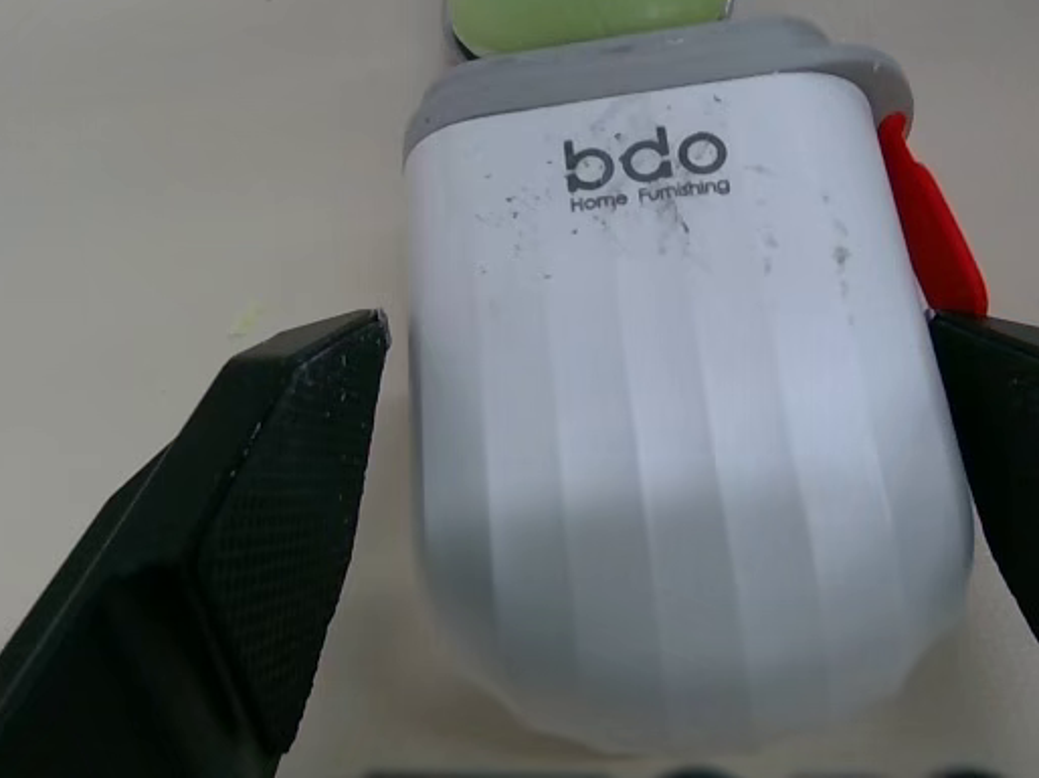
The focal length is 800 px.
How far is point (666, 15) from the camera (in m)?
0.129
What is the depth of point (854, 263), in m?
0.090
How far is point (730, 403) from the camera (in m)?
0.082
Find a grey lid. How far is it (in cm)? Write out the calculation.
Pixel: (736, 49)
Endpoints: (425, 98), (895, 65)
Span in pixels = √((895 - 425)² + (98 - 65)²) = 471 px
True span ≈ 6.4 cm
Distance = focal length · true span / span in pixels = 800 · 6.4 / 471 = 10.9 cm
